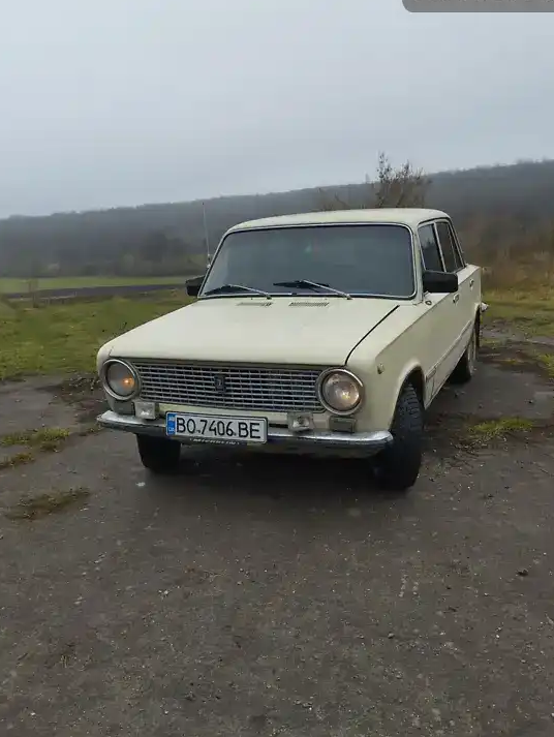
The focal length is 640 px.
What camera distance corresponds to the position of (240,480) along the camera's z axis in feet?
14.0

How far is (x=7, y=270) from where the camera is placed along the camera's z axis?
1986 centimetres

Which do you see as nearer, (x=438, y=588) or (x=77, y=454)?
(x=438, y=588)

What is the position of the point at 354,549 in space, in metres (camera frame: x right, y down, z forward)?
(0.40, 0.94, 3.32)

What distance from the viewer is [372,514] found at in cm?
369

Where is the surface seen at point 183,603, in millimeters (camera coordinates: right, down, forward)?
(-426, 1069, 2934)

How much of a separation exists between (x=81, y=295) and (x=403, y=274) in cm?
1858

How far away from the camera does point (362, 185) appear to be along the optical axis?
21.1m

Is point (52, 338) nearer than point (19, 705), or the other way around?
point (19, 705)

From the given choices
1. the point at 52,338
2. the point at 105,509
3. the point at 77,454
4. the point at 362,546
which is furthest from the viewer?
the point at 52,338

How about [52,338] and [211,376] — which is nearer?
[211,376]

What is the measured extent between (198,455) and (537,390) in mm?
3647

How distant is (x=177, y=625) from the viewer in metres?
2.76

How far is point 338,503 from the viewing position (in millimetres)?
3833

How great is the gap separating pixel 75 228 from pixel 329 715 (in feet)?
70.2

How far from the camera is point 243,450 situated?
3662 mm

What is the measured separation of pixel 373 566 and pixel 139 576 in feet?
3.81

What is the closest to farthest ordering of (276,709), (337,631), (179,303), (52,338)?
(276,709), (337,631), (52,338), (179,303)

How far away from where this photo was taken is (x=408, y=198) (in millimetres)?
20137

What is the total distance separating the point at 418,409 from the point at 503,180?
1266 inches

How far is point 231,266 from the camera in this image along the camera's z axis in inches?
195

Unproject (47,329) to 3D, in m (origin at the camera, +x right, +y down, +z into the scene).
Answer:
(-4.43, -0.76, 12.33)

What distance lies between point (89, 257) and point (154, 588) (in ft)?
62.9
